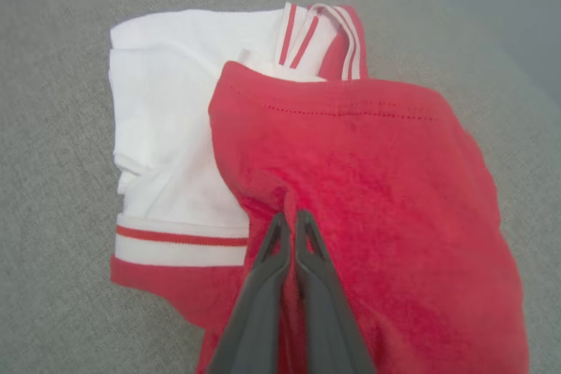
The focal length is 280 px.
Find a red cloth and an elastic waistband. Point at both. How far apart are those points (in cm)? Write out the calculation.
Red cloth: pixel (354, 151), depth ≈ 12.7 cm
Elastic waistband: pixel (376, 98), depth ≈ 13.0 cm
Gap across the image ≈ 2.8 cm
Depth gap = 13.0 - 12.7 = 0.3 cm
Distance = √(gap across the image² + depth gap²) = √(2.8² + 0.3²) = 2.8 cm
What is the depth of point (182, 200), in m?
0.122
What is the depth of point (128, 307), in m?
0.137
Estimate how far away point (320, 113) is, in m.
0.135
